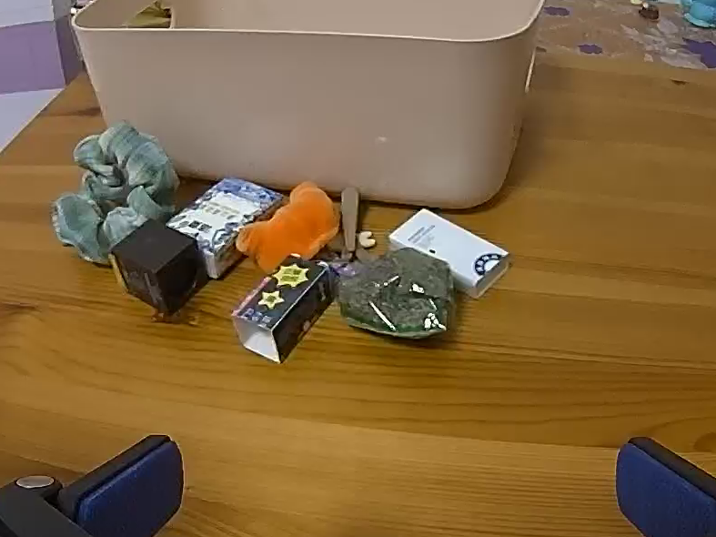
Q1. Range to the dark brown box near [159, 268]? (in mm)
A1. 338

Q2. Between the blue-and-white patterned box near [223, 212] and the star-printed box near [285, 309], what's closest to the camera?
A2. star-printed box

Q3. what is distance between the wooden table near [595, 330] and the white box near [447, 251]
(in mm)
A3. 91

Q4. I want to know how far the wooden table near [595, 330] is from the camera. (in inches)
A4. 13.6

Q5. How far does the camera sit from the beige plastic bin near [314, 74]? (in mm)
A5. 354

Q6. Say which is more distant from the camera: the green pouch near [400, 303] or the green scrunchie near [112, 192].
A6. green scrunchie

